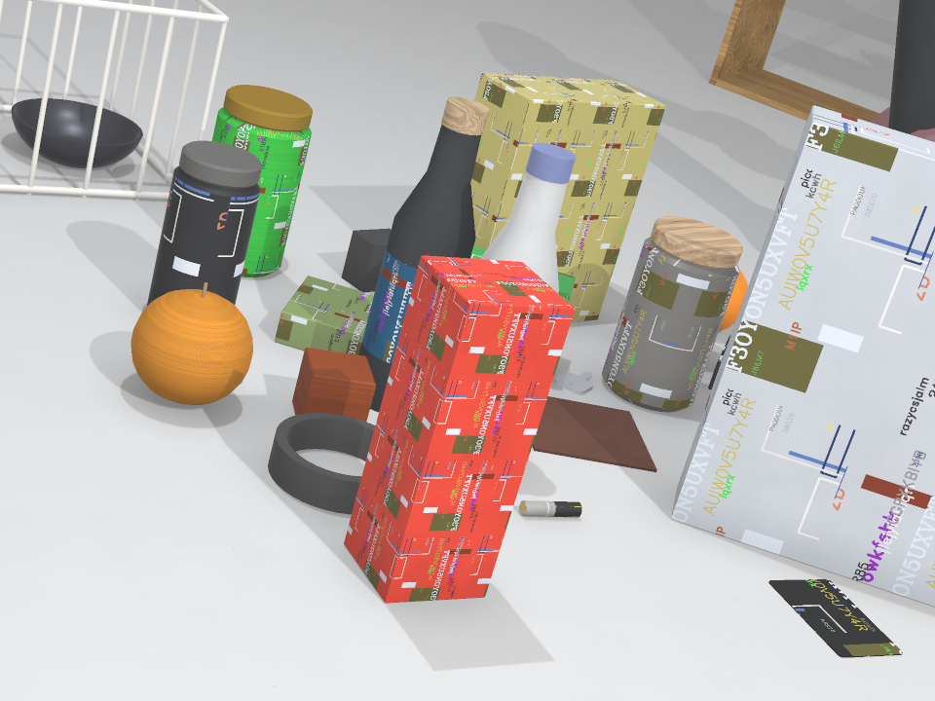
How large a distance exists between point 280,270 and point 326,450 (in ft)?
1.028

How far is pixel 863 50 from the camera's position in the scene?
3.252m

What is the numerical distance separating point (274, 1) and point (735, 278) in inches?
46.89

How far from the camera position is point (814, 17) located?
137.04 inches

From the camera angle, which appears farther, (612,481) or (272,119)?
(272,119)

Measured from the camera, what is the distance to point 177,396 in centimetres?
109.8

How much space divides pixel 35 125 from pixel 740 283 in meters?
0.668

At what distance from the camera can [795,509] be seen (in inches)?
44.75

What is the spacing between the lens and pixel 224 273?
121.2 cm

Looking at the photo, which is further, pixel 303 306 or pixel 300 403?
pixel 303 306

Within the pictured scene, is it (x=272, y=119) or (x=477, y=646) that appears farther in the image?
(x=272, y=119)

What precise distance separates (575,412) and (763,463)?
7.61 inches

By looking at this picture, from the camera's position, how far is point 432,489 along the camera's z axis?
937mm

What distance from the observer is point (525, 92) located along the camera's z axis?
131.1 centimetres

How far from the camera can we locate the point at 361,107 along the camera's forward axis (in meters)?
1.919

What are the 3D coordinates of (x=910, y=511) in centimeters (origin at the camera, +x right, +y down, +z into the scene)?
(30.3, 11.0, 112.1)

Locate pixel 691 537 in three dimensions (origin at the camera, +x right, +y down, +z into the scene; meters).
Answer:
(0.156, 0.131, 1.141)
